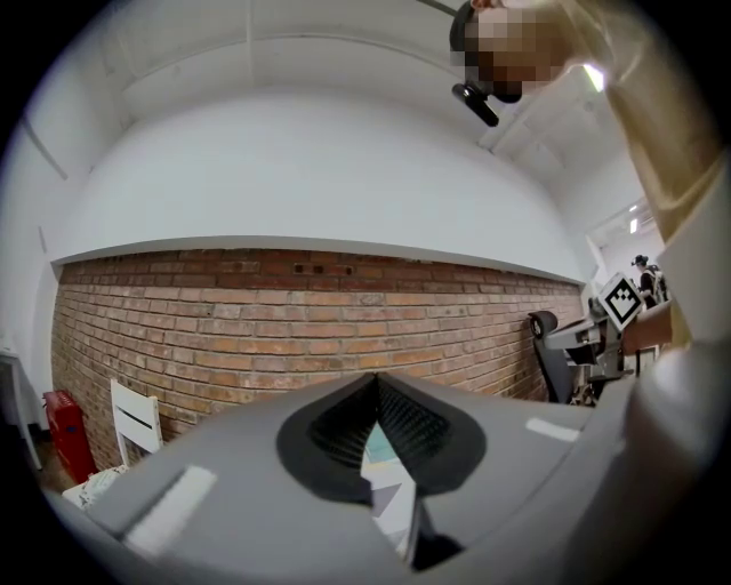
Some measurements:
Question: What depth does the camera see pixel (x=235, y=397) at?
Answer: approx. 17.8 inches

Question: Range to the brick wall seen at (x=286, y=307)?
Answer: approx. 23.0 inches

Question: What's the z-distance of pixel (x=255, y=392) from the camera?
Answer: approx. 18.7 inches

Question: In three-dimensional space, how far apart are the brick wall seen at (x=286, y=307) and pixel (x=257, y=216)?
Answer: approx. 13.2 inches

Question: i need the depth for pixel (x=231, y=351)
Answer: approx. 19.4 inches

